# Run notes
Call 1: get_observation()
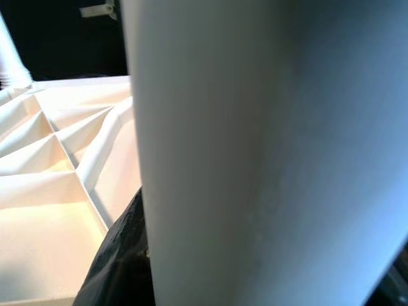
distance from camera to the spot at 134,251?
2.5 inches
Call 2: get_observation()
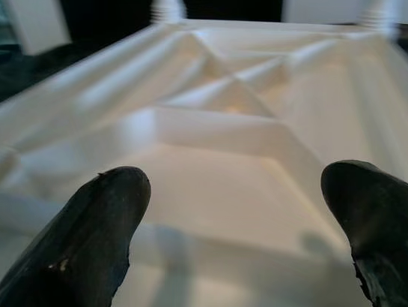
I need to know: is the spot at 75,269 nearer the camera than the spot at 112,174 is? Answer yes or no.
Yes
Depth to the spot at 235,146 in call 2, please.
8.4 inches
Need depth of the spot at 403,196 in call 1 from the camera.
2.2 inches
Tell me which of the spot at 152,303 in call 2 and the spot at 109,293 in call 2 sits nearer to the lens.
The spot at 109,293 in call 2
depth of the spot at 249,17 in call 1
1.8 inches
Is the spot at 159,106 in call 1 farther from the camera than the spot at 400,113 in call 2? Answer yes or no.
No
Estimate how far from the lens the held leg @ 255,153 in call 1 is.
2.0 inches
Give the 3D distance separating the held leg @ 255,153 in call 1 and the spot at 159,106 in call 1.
1.0 inches
